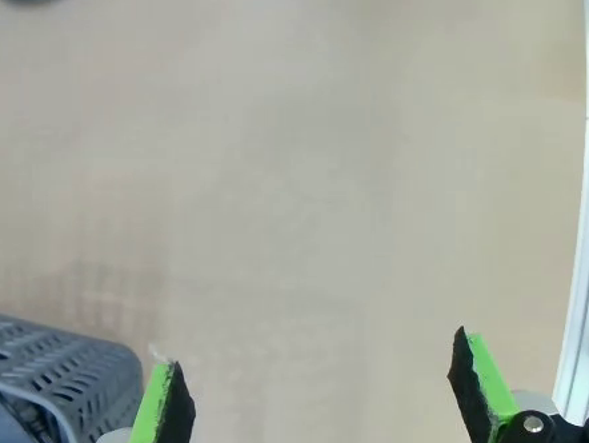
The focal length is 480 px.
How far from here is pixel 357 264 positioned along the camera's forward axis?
31.4 cm

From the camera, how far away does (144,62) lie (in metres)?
0.316

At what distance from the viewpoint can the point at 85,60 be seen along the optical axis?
31.8cm

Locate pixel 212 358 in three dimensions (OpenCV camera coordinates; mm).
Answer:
(-57, 93, 321)

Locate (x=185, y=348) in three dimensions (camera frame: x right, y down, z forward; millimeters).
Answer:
(-76, 87, 321)

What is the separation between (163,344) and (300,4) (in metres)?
0.252

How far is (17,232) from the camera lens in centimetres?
32.5

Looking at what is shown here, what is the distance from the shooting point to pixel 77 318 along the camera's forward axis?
0.325 m

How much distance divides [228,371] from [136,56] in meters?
0.228

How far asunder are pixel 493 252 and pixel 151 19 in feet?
0.951

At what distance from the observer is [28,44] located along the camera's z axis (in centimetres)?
32.0

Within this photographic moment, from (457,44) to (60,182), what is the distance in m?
0.296

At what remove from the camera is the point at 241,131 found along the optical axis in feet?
1.033

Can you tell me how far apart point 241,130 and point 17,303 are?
21.6 cm

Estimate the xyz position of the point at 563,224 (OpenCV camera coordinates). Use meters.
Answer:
(0.189, 0.001, 0.306)

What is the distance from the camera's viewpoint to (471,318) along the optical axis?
1.022 feet

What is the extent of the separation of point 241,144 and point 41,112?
0.157 metres

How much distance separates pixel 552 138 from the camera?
0.999ft
